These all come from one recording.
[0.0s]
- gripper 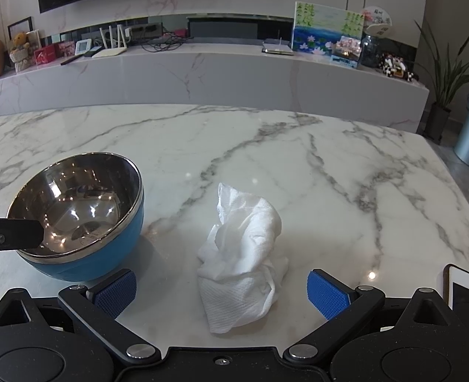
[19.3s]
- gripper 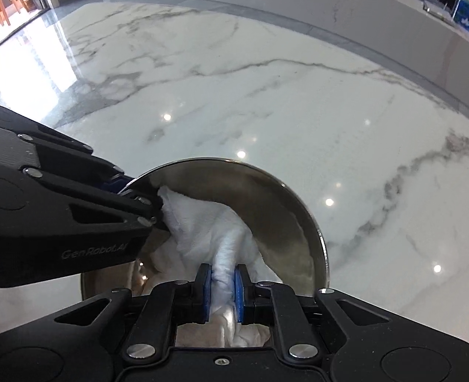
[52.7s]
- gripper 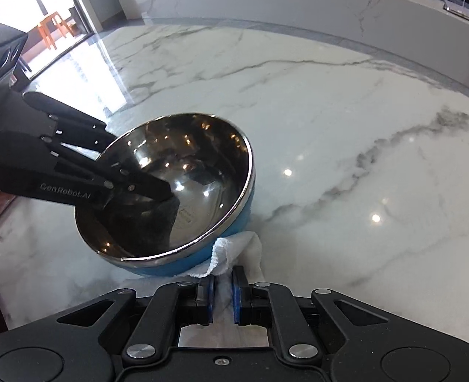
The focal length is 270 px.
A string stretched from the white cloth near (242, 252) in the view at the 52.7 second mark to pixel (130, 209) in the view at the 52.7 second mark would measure 0.3 feet.
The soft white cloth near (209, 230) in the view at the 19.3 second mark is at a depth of 0.5 feet.
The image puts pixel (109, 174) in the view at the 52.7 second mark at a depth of 0.6 feet.
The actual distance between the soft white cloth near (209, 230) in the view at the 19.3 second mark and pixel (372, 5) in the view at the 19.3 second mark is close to 4.2 feet.
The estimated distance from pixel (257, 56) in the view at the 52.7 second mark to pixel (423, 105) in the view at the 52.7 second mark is 0.8 feet.
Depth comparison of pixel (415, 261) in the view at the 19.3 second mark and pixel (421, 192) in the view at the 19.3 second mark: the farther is pixel (421, 192) in the view at the 19.3 second mark.
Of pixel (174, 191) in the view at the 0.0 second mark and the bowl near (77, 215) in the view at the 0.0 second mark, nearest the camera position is the bowl near (77, 215) in the view at the 0.0 second mark.
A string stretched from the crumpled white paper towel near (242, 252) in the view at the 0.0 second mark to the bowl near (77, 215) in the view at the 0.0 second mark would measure 0.5 feet.
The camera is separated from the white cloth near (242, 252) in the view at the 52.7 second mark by 0.4 feet.
